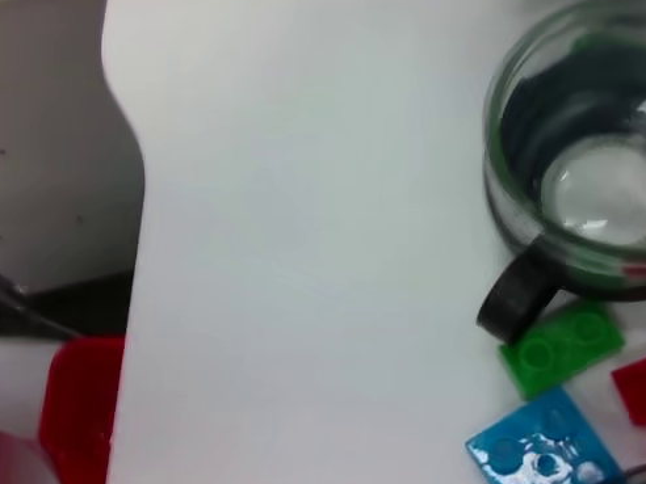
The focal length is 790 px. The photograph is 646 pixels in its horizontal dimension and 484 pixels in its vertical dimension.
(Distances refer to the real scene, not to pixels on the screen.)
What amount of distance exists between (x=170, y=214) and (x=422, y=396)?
0.10m

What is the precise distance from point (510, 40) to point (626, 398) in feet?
0.40

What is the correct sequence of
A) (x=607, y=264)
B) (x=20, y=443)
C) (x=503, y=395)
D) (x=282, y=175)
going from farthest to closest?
(x=20, y=443) > (x=282, y=175) > (x=503, y=395) > (x=607, y=264)

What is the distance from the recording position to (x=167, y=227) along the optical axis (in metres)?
0.26

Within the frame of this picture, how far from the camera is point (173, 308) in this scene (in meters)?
0.25

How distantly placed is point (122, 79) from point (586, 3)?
0.532 feet

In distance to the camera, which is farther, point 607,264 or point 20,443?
point 20,443

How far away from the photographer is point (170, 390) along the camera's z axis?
245 mm

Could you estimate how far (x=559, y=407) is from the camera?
219mm

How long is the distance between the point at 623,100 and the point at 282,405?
135mm

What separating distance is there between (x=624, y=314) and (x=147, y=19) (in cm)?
19.5

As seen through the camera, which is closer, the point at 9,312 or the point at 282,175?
the point at 282,175

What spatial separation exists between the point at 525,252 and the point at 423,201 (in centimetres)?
4.5

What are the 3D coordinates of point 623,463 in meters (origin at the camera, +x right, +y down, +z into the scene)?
(0.080, 0.060, 0.214)

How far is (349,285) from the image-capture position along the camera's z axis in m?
0.25

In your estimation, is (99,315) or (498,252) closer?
(498,252)

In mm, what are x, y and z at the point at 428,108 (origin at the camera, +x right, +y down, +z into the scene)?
(35, -44, 262)

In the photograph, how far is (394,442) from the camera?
0.23 metres

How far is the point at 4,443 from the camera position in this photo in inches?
24.94

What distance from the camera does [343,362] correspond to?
0.24 meters

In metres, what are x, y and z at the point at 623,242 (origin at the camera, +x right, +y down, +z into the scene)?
(0.089, 0.000, 0.234)

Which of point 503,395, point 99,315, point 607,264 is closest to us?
point 607,264

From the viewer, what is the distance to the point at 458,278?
240mm
